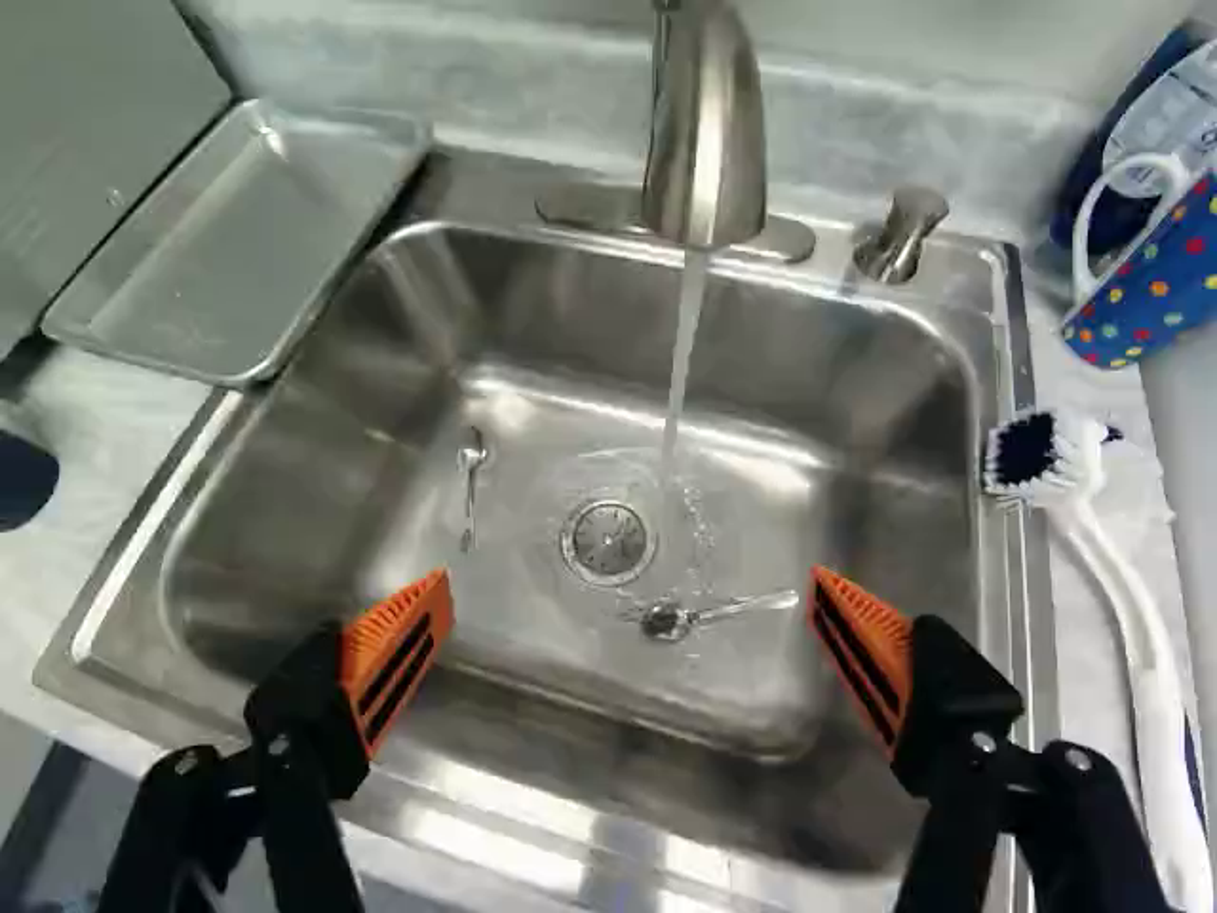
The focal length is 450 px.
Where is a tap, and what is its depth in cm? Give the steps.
Pixel: (704, 189)
Edges: (653, 124), (763, 124)
Size in pixels = 763 - 653 = 110 px
Physical size ≈ 4.4 cm
Distance from the camera = focal length × physical size / size in pixels = 450 × 4.4 / 110 = 18.0 cm
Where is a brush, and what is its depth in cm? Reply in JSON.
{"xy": [1046, 455], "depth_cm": 27.3}
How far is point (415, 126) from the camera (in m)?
0.437
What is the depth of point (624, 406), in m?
0.546
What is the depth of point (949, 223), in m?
0.410
